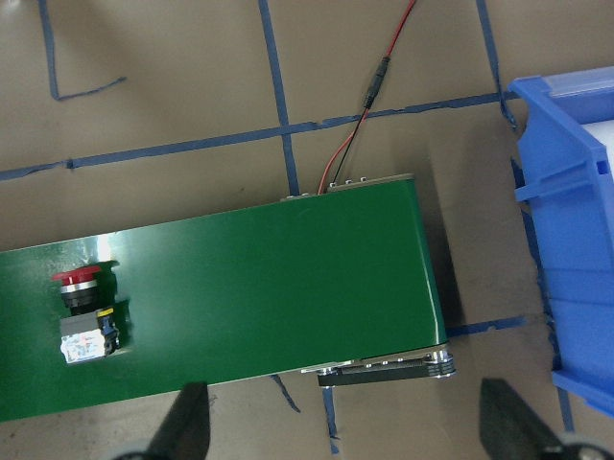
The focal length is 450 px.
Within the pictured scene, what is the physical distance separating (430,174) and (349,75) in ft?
0.456

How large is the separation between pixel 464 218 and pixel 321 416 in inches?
10.01

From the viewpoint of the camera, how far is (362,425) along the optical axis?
0.458m

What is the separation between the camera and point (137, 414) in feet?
1.512

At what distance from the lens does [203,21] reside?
19.33 inches

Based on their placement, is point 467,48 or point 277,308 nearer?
point 277,308

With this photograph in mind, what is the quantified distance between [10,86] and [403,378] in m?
0.511

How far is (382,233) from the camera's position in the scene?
401 millimetres

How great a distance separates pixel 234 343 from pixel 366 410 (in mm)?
164

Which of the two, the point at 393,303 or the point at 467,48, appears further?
the point at 467,48

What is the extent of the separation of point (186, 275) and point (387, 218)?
0.187 m

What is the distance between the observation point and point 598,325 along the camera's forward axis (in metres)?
0.379

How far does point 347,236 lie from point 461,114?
201 millimetres

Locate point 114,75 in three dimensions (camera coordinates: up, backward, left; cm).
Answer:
(16.9, -48.7, 21.2)

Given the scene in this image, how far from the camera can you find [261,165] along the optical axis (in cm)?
47.8

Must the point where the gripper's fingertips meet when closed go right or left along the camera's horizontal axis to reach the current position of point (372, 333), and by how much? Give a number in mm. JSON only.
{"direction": "right", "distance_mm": 44}

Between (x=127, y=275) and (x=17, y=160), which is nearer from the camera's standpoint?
(x=127, y=275)

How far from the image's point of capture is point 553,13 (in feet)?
1.607

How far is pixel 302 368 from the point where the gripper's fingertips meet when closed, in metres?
0.241

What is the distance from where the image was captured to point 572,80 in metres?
0.426

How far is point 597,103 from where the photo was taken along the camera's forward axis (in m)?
0.427

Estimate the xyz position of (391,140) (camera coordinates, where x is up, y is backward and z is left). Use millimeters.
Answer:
(96, -480, -89)

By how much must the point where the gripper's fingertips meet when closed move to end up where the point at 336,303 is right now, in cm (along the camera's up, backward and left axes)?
(-0.8, -23.6, -1.2)

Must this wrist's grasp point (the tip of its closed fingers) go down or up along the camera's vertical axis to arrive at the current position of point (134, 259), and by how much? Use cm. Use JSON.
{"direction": "up", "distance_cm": 3.1}

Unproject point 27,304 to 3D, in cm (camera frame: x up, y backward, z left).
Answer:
(-6.7, -40.1, 25.4)
